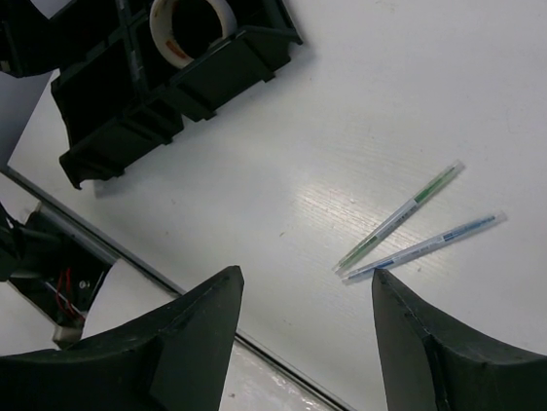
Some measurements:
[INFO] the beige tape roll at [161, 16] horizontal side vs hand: Left
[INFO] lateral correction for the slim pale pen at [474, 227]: Right
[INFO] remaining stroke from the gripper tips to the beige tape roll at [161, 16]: 36 cm
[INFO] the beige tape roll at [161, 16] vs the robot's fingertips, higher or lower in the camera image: Higher
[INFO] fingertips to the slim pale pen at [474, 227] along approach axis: 13 cm
